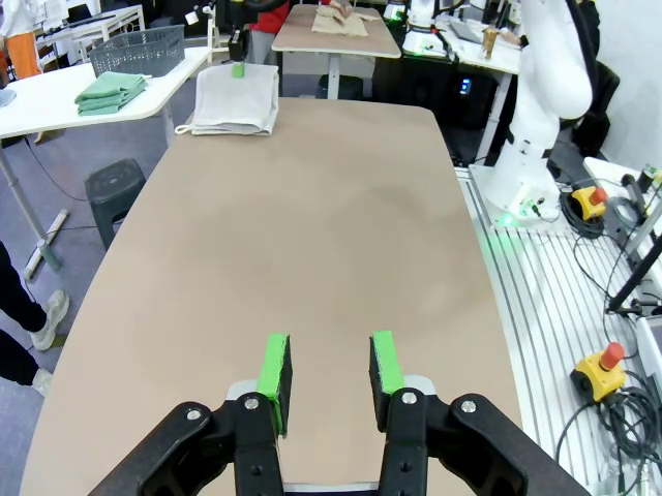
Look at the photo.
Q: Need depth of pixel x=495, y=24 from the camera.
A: Approximately 2258mm
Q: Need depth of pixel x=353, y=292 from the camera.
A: Approximately 506mm
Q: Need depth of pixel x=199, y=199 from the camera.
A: Approximately 623mm
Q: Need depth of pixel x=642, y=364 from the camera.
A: Approximately 552mm
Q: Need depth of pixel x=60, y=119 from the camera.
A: Approximately 882mm
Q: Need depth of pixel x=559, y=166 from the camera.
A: Approximately 2492mm
